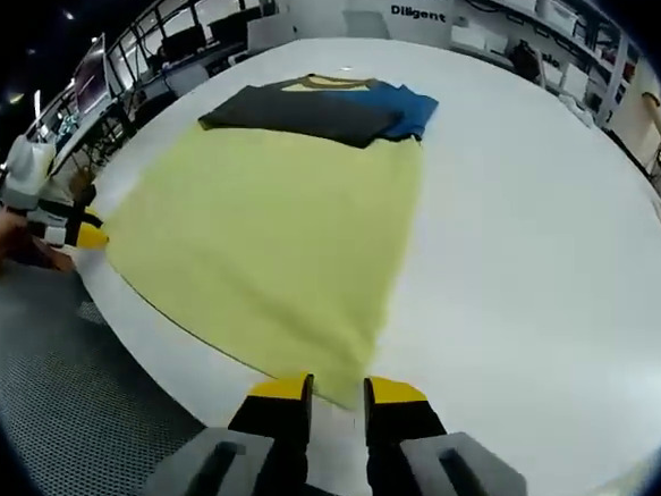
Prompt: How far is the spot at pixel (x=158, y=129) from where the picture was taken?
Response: Approximately 14.8 inches.

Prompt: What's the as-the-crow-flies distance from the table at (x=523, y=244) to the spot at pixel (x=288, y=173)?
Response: About 8.7 inches.

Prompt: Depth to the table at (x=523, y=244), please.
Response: That's 6.1 inches.

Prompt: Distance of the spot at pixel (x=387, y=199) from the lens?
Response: That's 7.4 inches.

